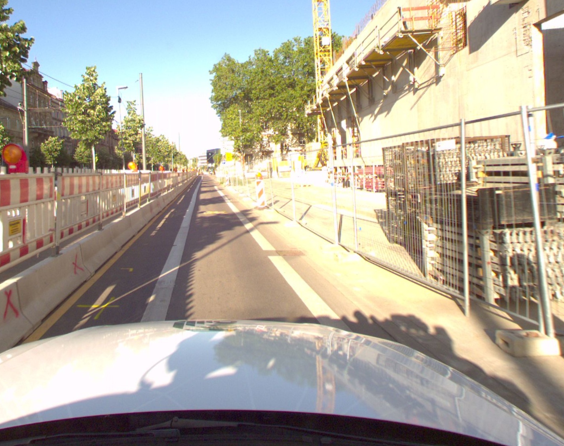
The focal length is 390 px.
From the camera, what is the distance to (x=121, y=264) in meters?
6.37

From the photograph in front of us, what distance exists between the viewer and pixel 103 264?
6.28 meters

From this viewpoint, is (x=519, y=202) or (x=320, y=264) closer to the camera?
(x=519, y=202)

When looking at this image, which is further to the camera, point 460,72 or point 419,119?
point 419,119

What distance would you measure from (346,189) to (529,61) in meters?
11.9

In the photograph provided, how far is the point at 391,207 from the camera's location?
834cm

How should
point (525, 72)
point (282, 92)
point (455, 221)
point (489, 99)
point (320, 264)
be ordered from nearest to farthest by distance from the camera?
point (455, 221) < point (320, 264) < point (525, 72) < point (489, 99) < point (282, 92)

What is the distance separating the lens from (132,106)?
26.0 m

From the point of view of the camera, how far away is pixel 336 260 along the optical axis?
23.6 ft

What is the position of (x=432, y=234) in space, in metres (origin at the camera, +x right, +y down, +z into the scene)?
(1.95, 0.12, 5.93)

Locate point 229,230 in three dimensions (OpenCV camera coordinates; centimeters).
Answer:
(-143, 20, 1030)

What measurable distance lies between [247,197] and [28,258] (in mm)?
19746

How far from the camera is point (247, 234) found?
32.0ft

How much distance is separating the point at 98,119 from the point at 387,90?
17.6m

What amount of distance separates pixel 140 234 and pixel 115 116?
10.5 meters

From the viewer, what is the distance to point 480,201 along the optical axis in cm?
473

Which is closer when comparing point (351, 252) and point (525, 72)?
point (351, 252)

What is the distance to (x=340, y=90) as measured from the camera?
32480 millimetres

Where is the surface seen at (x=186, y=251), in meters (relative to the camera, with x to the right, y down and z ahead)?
(-1.89, 0.56, 7.60)

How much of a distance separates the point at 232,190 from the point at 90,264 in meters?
26.3

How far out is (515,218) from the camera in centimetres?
472

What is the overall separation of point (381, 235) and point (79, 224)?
21.0ft

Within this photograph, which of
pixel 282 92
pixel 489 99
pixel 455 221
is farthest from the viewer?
pixel 282 92
